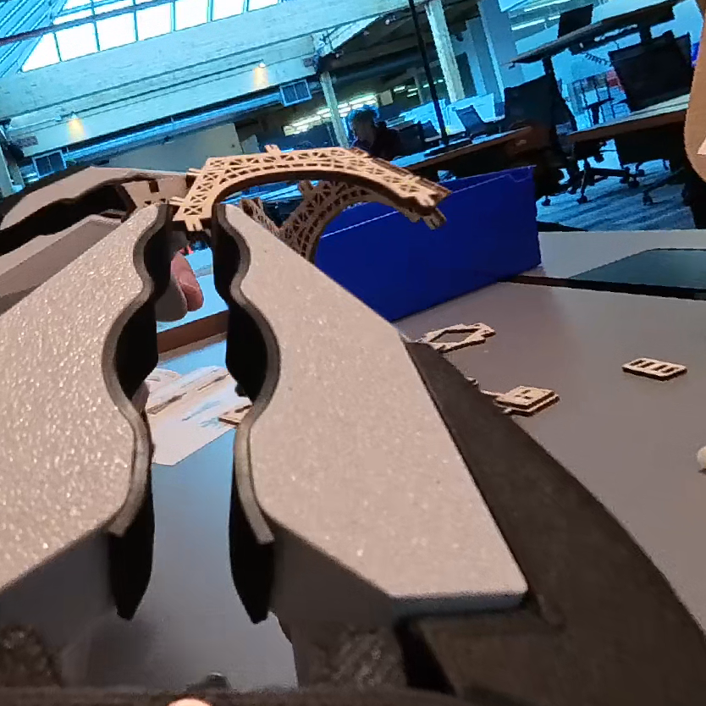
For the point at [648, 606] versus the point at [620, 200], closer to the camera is the point at [648, 606].
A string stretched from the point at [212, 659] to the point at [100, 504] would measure 8.7 inches.
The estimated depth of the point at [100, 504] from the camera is 2.7 inches.
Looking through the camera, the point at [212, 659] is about 10.5 inches away.
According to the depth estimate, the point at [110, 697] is 2.1 inches from the camera.
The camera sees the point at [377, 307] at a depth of 26.5 inches.
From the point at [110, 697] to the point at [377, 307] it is 24.6 inches.
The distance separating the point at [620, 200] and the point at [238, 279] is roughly 207.0 inches.
